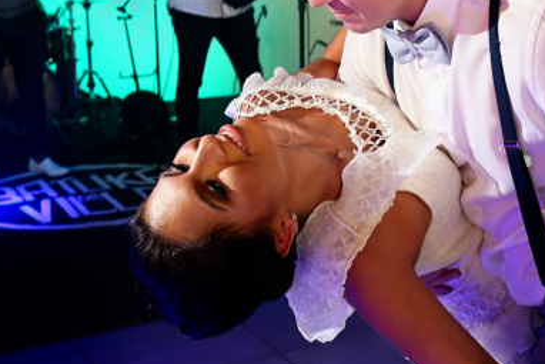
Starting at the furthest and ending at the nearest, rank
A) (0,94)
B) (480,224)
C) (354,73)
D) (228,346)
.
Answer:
(0,94) → (228,346) → (354,73) → (480,224)

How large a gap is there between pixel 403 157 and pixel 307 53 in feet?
14.9

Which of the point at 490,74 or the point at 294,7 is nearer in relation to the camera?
the point at 490,74

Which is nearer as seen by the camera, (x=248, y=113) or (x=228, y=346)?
(x=248, y=113)

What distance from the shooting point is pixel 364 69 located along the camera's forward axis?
160 cm

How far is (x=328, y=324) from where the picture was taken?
1303 mm

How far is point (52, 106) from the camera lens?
5270 millimetres

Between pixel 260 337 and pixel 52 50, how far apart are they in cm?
314

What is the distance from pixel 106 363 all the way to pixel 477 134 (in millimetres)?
2199

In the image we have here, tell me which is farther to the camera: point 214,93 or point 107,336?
point 214,93

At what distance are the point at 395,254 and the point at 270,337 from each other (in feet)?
6.73

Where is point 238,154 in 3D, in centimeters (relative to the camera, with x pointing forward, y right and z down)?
(136, -6, -5)

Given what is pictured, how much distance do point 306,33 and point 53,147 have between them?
6.81 feet

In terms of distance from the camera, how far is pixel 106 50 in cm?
564

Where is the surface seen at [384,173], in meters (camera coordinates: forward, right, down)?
(1.31, 0.20, -0.02)

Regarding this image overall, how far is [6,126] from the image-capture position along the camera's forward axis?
492cm

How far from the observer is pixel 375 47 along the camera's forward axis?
1523 millimetres

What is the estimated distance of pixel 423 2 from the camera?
117 cm

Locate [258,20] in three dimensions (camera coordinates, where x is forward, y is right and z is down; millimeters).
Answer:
(5299, -98, -1177)

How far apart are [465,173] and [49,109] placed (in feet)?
14.4

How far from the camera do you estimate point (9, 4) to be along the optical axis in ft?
15.1

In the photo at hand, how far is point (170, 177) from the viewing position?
1360 millimetres

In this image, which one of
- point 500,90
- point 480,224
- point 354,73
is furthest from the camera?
point 354,73
